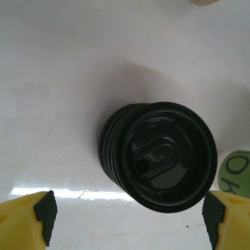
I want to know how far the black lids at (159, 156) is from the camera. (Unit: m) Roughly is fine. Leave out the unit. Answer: 0.20
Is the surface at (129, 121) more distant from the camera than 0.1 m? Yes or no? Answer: yes
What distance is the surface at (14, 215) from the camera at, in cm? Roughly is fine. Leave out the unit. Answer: 7
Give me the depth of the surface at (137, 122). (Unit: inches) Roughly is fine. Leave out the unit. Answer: 7
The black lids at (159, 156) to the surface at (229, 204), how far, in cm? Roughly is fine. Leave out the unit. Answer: 12
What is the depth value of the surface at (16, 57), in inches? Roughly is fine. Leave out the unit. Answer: 7
